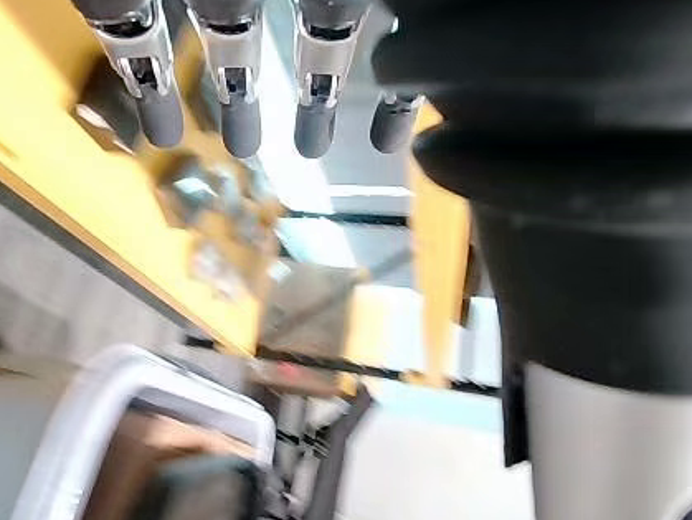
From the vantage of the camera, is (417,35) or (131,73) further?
(131,73)

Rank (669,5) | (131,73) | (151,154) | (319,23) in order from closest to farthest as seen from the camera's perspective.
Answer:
(669,5) < (319,23) < (131,73) < (151,154)

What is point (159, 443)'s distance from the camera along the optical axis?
1.182ft

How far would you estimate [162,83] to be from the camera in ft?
0.470

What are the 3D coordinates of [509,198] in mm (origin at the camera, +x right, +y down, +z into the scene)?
(20, -7, 62)

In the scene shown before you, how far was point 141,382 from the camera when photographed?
1.177ft

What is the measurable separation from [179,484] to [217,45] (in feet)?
1.013

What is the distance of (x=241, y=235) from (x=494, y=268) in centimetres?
111.3

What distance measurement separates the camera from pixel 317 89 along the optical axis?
0.485 feet

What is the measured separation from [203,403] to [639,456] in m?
0.407

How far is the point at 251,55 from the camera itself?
14.0cm

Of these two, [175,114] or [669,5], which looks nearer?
[669,5]

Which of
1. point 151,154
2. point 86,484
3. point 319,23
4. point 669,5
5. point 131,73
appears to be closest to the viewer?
point 669,5

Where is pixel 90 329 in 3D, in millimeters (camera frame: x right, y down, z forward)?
(-535, 147, 1000)

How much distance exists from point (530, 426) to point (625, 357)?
0.072ft

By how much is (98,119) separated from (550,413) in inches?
26.34

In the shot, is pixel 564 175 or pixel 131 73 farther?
pixel 131 73

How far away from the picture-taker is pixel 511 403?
0.272 ft

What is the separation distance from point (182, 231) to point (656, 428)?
0.907 meters

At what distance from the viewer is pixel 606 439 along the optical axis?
71 millimetres

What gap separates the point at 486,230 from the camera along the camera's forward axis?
2.77 inches

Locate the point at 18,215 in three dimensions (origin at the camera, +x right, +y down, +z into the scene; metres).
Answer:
(-0.552, -0.074, 0.784)

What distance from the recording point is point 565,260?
0.205 ft
